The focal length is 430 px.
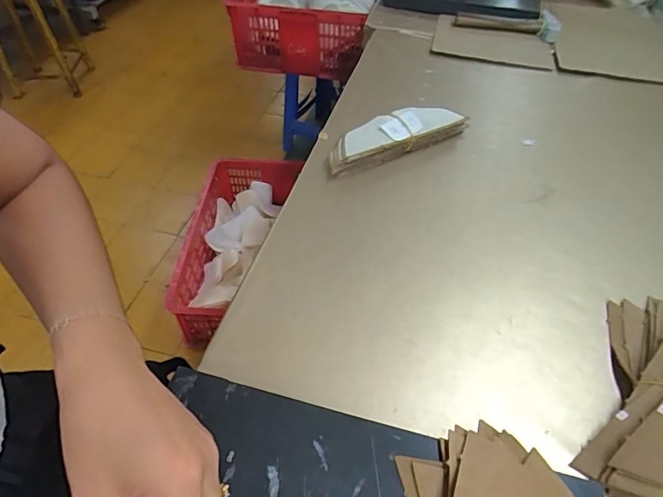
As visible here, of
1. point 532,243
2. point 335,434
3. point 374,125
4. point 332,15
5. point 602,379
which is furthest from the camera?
point 332,15

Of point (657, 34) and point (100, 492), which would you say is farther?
point (657, 34)

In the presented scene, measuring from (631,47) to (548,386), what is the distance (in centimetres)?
72.1

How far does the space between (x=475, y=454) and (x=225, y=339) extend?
214mm

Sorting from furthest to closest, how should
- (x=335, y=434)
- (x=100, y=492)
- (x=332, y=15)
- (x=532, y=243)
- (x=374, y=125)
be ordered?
(x=332, y=15) → (x=374, y=125) → (x=532, y=243) → (x=335, y=434) → (x=100, y=492)

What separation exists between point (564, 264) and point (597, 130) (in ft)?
0.972

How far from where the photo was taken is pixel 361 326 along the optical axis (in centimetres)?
38.3

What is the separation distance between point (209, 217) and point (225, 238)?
80 mm

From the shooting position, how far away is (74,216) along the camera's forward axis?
321 millimetres

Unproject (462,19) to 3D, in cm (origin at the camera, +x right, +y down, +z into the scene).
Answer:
(24.0, -42.1, 78.7)

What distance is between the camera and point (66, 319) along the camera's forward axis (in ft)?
0.811

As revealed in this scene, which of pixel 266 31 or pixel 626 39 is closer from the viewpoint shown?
pixel 626 39

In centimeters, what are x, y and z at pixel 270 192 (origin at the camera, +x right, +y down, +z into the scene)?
(-20.6, -18.9, 143.9)

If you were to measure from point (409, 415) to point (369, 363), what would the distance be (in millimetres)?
53

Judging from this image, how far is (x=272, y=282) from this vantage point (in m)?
0.419

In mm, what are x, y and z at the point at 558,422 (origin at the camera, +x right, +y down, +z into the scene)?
(172, 133, 327)

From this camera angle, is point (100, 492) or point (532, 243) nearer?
point (100, 492)

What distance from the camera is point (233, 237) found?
4.410 feet

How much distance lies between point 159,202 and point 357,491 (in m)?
1.431

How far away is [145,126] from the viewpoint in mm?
1904

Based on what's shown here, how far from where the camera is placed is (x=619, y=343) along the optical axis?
1.209ft

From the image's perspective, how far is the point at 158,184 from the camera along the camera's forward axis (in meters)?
1.606

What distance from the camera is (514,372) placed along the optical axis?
353 millimetres
